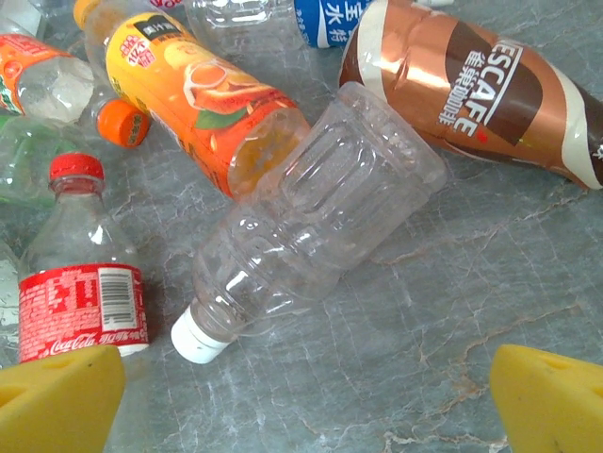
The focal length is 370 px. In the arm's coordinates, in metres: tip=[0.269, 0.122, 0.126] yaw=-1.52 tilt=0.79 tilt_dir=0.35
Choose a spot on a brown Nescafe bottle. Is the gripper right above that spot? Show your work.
Brown Nescafe bottle: at (472, 85)
Spot straight below the gripper: (365, 347)
Gap right in the picture ≈ 0.060 m
Gap up in the picture ≈ 0.110 m
Picture right, in the arm's axes = (cos(yaw), sin(yaw)) = (cos(-1.52), sin(-1.52)) = (0.051, -0.999)
Picture up, in the arm's axes = (-sin(yaw), cos(yaw)) = (0.999, 0.051)
Move = gap right * picture right + gap up * picture up = 0.060 * (0.051, -0.999) + 0.110 * (0.999, 0.051) = (0.113, -0.054) m
Goal = tip + move = (0.269, 0.122) + (0.113, -0.054) = (0.382, 0.068) m
Distance to move = sqrt(0.113^2 + (-0.054)^2) = 0.125 m
Lined up (within 0.02 m)? 0.125 >= 0.02, so no
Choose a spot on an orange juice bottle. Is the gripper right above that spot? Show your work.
Orange juice bottle: at (203, 94)
Spot straight below the gripper: (365, 347)
Gap right in the picture ≈ -0.070 m
Gap up in the picture ≈ 0.126 m
Picture right, in the arm's axes = (cos(yaw), sin(yaw)) = (cos(-1.52), sin(-1.52)) = (0.051, -0.999)
Picture up, in the arm's axes = (-sin(yaw), cos(yaw)) = (0.999, 0.051)
Move = gap right * picture right + gap up * picture up = -0.070 * (0.051, -0.999) + 0.126 * (0.999, 0.051) = (0.122, 0.076) m
Goal = tip + move = (0.269, 0.122) + (0.122, 0.076) = (0.391, 0.198) m
Distance to move = sqrt(0.122^2 + 0.076^2) = 0.144 m
Lined up (within 0.02 m)? 0.144 >= 0.02, so no
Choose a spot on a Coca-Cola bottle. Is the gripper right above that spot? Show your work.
Coca-Cola bottle: at (80, 292)
Spot straight below the gripper: (365, 347)
Gap right in the picture ≈ -0.136 m
Gap up in the picture ≈ 0.027 m
Picture right, in the arm's axes = (cos(yaw), sin(yaw)) = (cos(-1.52), sin(-1.52)) = (0.051, -0.999)
Picture up, in the arm's axes = (-sin(yaw), cos(yaw)) = (0.999, 0.051)
Move = gap right * picture right + gap up * picture up = -0.136 * (0.051, -0.999) + 0.027 * (0.999, 0.051) = (0.020, 0.137) m
Goal = tip + move = (0.269, 0.122) + (0.020, 0.137) = (0.289, 0.259) m
Distance to move = sqrt(0.020^2 + 0.137^2) = 0.138 m
Lined up (within 0.02 m)? 0.138 >= 0.02, so no
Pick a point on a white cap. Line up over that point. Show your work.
White cap: at (197, 339)
Spot straight below the gripper: (365, 347)
Gap right in the picture ≈ -0.082 m
Gap up in the picture ≈ 0.004 m
Picture right, in the arm's axes = (cos(yaw), sin(yaw)) = (cos(-1.52), sin(-1.52)) = (0.051, -0.999)
Picture up, in the arm's axes = (-sin(yaw), cos(yaw)) = (0.999, 0.051)
Move = gap right * picture right + gap up * picture up = -0.082 * (0.051, -0.999) + 0.004 * (0.999, 0.051) = (0.000, 0.082) m
Goal = tip + move = (0.269, 0.122) + (0.000, 0.082) = (0.269, 0.204) m
Distance to move = sqrt(0.000^2 + 0.082^2) = 0.082 m
Lined up already (within 0.02 m)? 0.082 >= 0.02, so no
